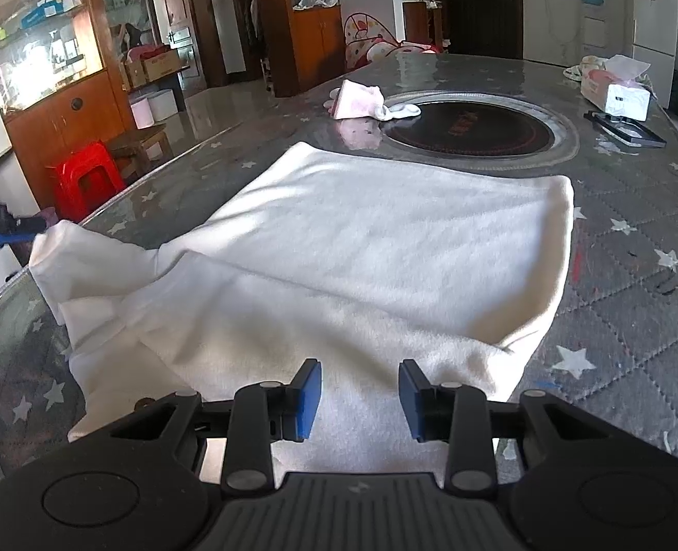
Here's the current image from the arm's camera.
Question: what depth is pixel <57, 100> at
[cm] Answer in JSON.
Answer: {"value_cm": 143.0}

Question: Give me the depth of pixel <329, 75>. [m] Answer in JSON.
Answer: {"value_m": 3.403}

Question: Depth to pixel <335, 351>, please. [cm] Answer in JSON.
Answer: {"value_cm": 18.7}

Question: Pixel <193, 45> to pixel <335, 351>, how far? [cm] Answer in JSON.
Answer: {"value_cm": 510.1}

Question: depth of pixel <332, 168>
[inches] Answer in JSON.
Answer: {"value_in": 14.2}

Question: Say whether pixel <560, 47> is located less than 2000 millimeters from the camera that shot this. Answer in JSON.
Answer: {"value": false}

